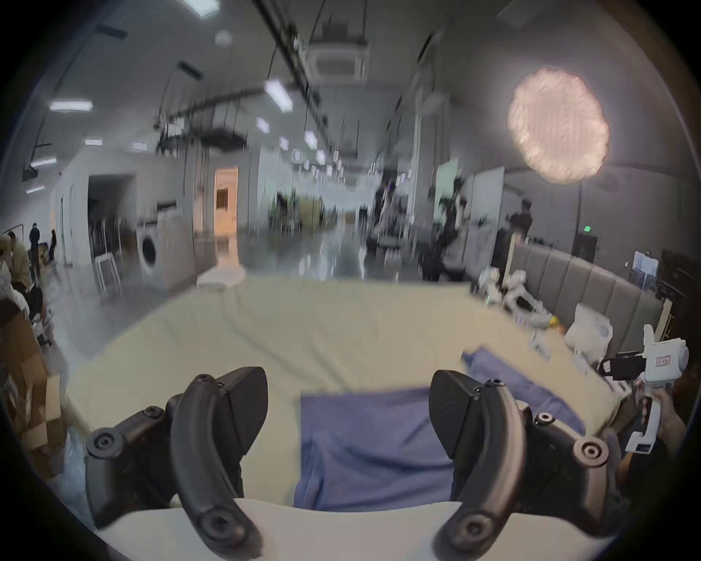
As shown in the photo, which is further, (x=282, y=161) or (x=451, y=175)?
(x=282, y=161)

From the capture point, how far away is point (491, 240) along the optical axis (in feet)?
8.461

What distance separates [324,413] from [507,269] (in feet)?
4.989

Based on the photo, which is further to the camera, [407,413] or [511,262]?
[511,262]

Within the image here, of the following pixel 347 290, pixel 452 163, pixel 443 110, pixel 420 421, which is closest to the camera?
pixel 420 421

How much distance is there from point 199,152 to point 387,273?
24.486 feet

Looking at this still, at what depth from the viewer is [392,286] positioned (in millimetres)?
1149

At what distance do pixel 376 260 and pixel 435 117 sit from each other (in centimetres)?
520.2

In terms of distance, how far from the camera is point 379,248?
414.1cm

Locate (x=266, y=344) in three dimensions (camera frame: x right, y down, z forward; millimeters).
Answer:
(-255, 193, 575)

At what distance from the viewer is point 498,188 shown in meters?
2.301

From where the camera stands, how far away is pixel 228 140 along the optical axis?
481.5 centimetres

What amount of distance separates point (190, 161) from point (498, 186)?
852.0 cm

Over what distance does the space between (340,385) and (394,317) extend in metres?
0.421

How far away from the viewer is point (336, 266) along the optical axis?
3.446 meters

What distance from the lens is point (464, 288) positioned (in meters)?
1.223

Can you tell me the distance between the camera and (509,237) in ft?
9.634

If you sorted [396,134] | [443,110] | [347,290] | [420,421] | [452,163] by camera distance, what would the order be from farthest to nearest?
[396,134] → [443,110] → [452,163] → [347,290] → [420,421]

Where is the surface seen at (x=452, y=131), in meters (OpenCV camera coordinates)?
(3.207, -4.756, 4.920)

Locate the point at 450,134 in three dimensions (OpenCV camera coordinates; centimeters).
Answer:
(312.1, -459.3, 492.6)

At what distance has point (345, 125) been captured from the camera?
609.8 cm

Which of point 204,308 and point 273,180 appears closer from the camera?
point 204,308

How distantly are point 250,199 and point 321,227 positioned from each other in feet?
8.852
